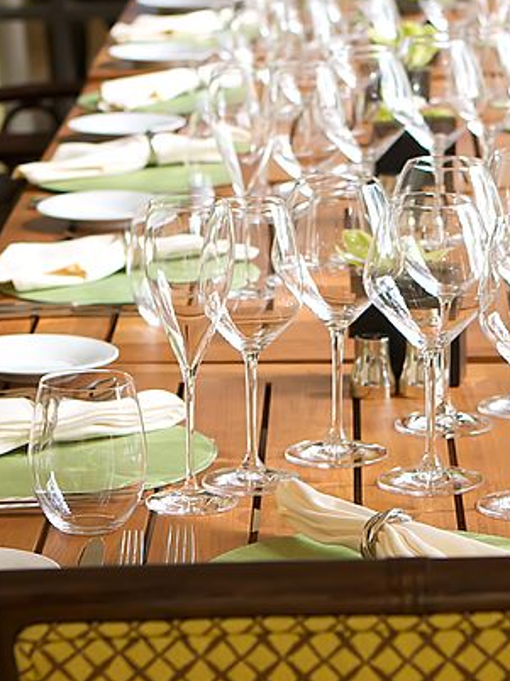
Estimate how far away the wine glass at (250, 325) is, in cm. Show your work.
Edges: (250, 196), (254, 496)
True span ≈ 25.6 cm
Apparent span = sqrt((254 - 250)^2 + (496 - 196)^2) = 300 px
Focal length ≈ 2100 px
Distance = focal length * true span / apparent span = 2100 * 25.6 / 300 = 179.2 cm
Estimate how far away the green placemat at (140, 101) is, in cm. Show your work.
Edges: (95, 98), (198, 102)
True span ≈ 16.8 cm
Apparent span = sqrt((198 - 95)^2 + (102 - 98)^2) = 103 px
Distance = focal length * true span / apparent span = 2100 * 16.8 / 103 = 342.5 cm
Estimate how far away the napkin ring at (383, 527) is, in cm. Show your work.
Edges: (402, 510), (361, 556)
True span ≈ 4.4 cm
Apparent span = sqrt((402 - 361)^2 + (556 - 510)^2) = 62 px
Distance = focal length * true span / apparent span = 2100 * 4.4 / 62 = 149.0 cm
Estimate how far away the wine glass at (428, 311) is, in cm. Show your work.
Edges: (426, 195), (426, 497)
True span ≈ 25.6 cm
Apparent span = 497 - 195 = 302 px
Distance = focal length * true span / apparent span = 2100 * 25.6 / 302 = 178.0 cm
